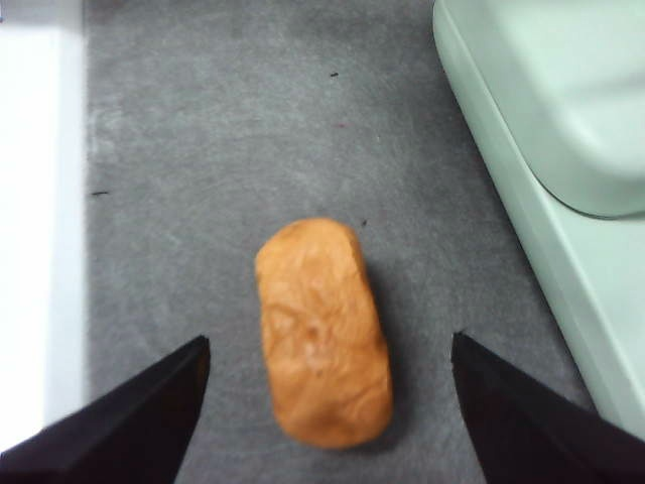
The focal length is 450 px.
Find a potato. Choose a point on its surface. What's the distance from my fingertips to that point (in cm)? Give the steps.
Where the fingertips would meet: pixel (334, 349), depth ≈ 12.3 cm
Potato: pixel (324, 343), depth ≈ 16.9 cm
Forward = object depth - fingertip depth = 16.9 - 12.3 = 4.6 cm
Right of the fingertips ≈ -0.3 cm
Down from the fingertips ≈ 0.9 cm
Straight-line distance = sqrt(forward^2 + right^2 + down^2) = sqrt(4.6^2 + (-0.3)^2 + 0.9^2) = 4.7 cm
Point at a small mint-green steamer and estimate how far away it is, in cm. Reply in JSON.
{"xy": [545, 73], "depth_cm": 18.1}
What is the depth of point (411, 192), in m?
0.253
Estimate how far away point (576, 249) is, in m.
0.179
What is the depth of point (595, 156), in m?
0.167
